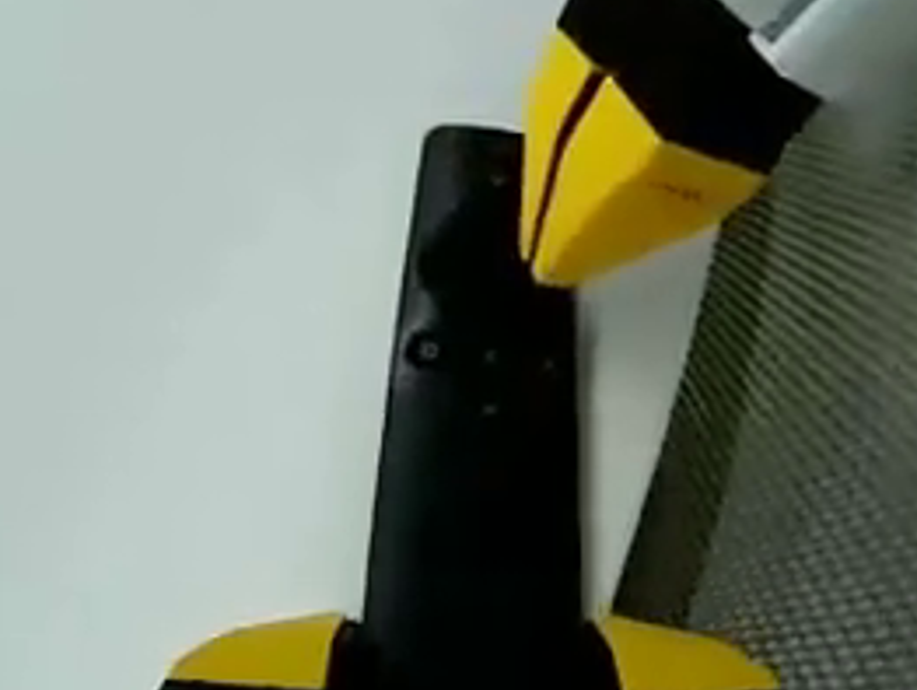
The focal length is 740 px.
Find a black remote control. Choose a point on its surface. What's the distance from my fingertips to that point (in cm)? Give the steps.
Where the fingertips would meet: pixel (472, 536), depth ≈ 12.4 cm
Black remote control: pixel (470, 628), depth ≈ 10.7 cm
Forward = object depth − fingertip depth = 10.7 − 12.4 = -1.7 cm
Right of the fingertips ≈ 0.0 cm
Down from the fingertips ≈ 1.0 cm
Total distance = √(forward² + right² + down²) = √((-1.7)² + 0.0² + 1.0²) = 2.0 cm
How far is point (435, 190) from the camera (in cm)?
17.4
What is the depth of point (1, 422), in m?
0.152
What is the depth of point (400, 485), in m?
0.126
